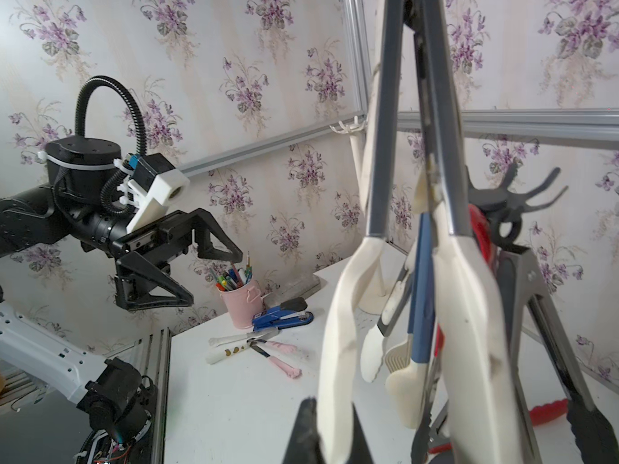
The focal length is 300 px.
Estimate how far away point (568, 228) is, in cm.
53.0
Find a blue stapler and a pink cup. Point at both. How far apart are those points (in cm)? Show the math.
Blue stapler: at (289, 315), depth ≈ 79.3 cm
Pink cup: at (244, 300), depth ≈ 76.8 cm
Offset across the image ≈ 11.8 cm
Depth offset = 79.3 − 76.8 = 2.5 cm
Distance = √(offset across the image² + depth offset²) = √(11.8² + 2.5²) = 12.1 cm
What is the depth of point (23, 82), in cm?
60.4
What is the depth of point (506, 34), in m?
0.511
